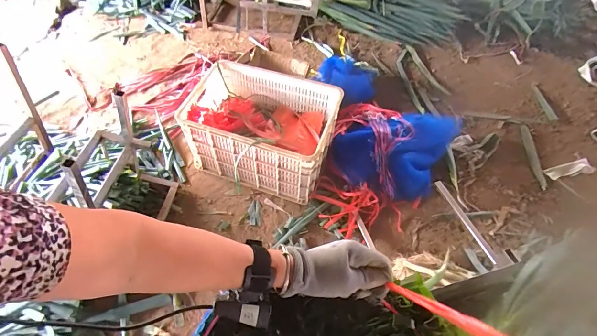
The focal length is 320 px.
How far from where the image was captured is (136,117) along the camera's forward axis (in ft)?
5.029

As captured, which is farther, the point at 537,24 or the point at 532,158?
the point at 537,24

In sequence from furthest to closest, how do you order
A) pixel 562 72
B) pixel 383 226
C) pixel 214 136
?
pixel 562 72, pixel 383 226, pixel 214 136

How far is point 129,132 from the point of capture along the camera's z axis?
3.698 ft

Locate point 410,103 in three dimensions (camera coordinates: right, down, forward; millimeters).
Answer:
(563, -328, 1700)

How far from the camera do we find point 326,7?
2092 millimetres

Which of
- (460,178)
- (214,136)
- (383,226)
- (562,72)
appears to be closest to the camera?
(214,136)

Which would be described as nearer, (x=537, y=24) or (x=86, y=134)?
(x=86, y=134)

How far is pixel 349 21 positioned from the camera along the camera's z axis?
203.4 cm

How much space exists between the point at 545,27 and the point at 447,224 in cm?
153.6

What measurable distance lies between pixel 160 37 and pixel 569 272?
215.8 cm

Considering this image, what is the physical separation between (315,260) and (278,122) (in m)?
1.024

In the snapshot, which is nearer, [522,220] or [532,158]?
[522,220]

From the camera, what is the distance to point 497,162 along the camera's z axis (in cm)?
153.2

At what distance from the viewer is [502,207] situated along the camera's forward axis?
4.610 feet

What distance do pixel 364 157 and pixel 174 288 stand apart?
110.6cm

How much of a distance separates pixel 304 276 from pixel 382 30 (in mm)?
1958

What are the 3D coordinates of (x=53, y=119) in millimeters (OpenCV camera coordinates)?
(-1232, -245, 1529)

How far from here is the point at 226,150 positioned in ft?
3.867

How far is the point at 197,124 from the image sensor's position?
1.103 meters

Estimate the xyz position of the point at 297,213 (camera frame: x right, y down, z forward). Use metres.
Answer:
(-0.010, 0.182, 1.297)

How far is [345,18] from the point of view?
2057 mm

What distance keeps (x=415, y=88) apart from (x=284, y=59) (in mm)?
736
